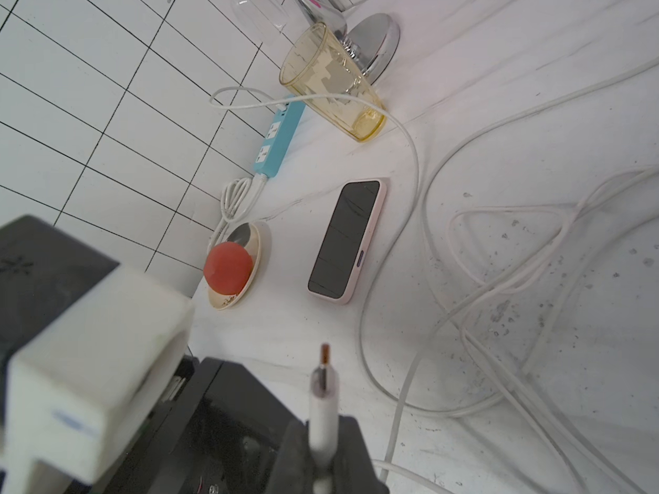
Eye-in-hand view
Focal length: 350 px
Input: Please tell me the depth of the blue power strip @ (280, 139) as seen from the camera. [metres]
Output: Its depth is about 0.680 metres.
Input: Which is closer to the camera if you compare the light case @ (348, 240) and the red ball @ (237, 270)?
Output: I'd say the light case.
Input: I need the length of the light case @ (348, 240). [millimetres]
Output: About 151 millimetres, I think.
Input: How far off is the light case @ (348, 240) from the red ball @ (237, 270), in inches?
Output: Straight line: 8.4 inches.
